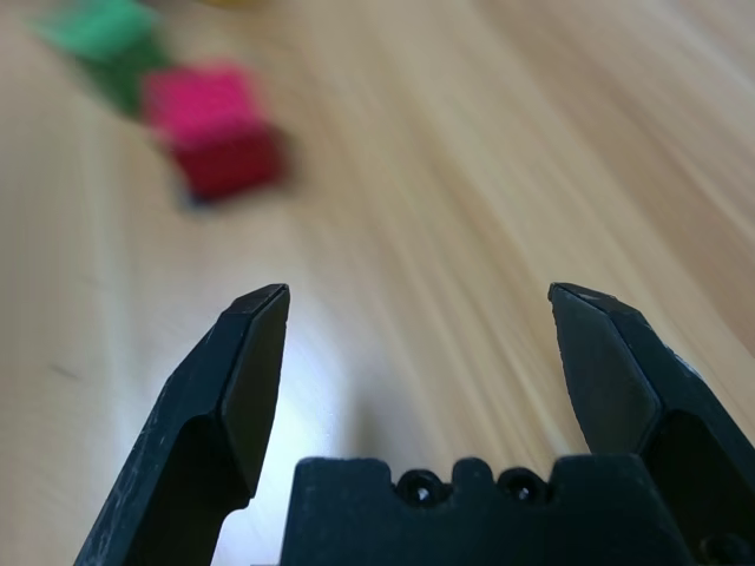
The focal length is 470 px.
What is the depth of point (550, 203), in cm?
19.4
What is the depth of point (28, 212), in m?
0.22
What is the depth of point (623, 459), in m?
0.06
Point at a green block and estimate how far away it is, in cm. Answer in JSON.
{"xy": [106, 34], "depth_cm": 21.8}
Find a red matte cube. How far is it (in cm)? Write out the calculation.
Location: (205, 114)
Edges: (169, 150), (257, 103)
Apparent size = √((257 - 169)² + (150 - 103)²) = 100 px
Real size ≈ 4.1 cm
Depth = focal length × real size / apparent size = 470 × 4.1 / 100 = 19.3 cm
